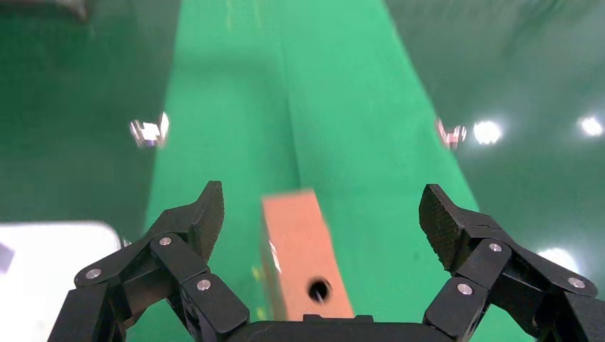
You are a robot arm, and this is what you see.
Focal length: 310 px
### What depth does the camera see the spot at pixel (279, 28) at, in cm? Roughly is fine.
90

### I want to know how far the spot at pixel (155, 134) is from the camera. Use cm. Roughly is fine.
68

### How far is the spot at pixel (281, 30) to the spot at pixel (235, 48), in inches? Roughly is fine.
6

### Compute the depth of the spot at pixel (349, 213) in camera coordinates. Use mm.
589

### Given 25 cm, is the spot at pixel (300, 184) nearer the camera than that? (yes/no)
No.

